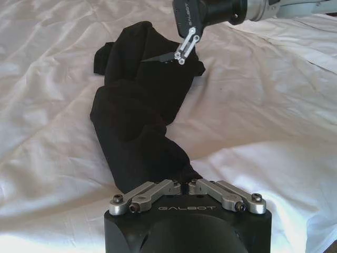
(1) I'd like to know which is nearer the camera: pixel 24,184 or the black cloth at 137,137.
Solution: It's pixel 24,184.
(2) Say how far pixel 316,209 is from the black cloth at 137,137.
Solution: I'd say 24.6 cm.
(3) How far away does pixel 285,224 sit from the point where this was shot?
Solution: Somewhere near 24.6 cm.
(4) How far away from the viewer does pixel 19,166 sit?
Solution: 22.9 cm.
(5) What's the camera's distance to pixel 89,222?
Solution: Somewhere near 18.6 cm.
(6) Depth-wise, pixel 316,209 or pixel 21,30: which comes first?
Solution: It's pixel 316,209.
